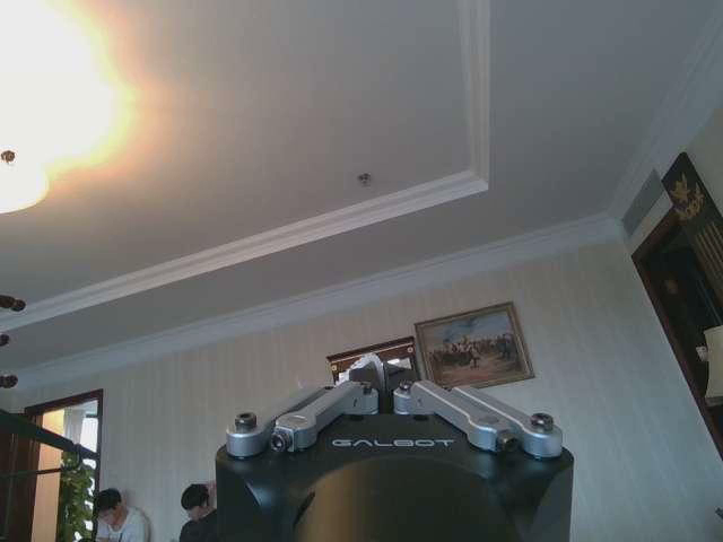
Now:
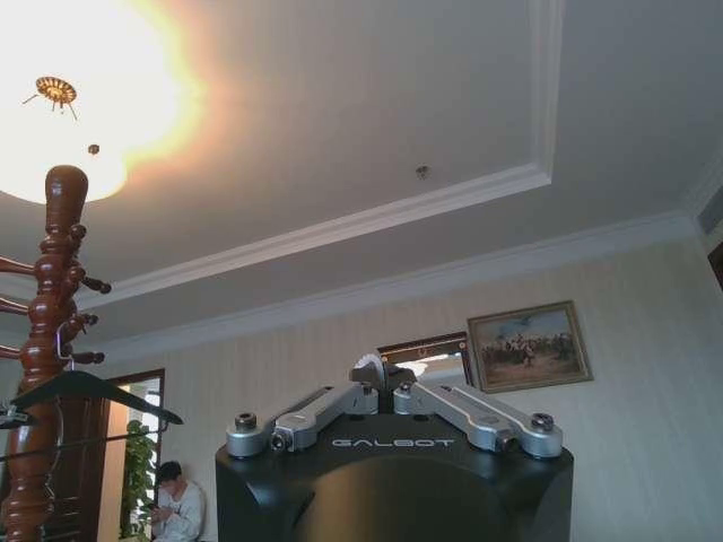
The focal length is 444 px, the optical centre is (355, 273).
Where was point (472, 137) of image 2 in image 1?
[411, 144]
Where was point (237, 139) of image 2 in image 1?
[172, 146]
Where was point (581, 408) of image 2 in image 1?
[524, 405]
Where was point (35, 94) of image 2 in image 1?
out of view
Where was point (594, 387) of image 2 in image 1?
[536, 385]
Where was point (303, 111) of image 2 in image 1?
[240, 118]
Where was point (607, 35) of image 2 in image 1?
[531, 49]
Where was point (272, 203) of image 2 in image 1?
[213, 213]
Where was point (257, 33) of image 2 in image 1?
[188, 37]
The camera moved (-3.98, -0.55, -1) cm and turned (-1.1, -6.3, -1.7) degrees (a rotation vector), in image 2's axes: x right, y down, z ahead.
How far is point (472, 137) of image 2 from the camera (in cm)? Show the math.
In image 1: (411, 144)
Lens distortion: small
Without the rotation = (411, 144) rotated by (1.1, 6.3, 1.7) degrees = (466, 134)
Shift in x = 466 - 472 = -6 px, too small to triangulate
Depth ≈ 244.9 cm
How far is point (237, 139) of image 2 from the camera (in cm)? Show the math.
In image 1: (172, 146)
Lens distortion: small
Without the rotation = (172, 146) rotated by (1.1, 6.3, 1.7) degrees = (230, 137)
Shift in x = 230 - 237 = -7 px, too small to triangulate
Depth ≈ 227.4 cm
